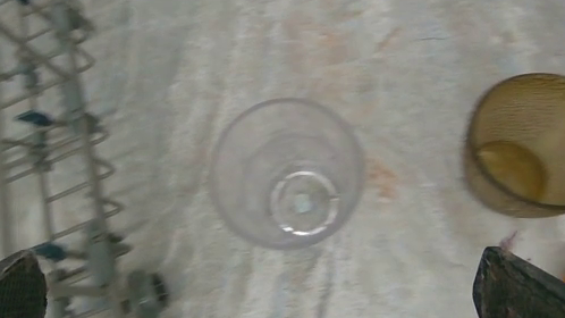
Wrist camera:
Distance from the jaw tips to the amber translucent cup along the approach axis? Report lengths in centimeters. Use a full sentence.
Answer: Counting only the direction the gripper points, the amber translucent cup is ahead of the jaw tips by 17.3 centimeters.
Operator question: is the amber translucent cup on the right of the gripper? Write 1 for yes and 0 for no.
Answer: 1
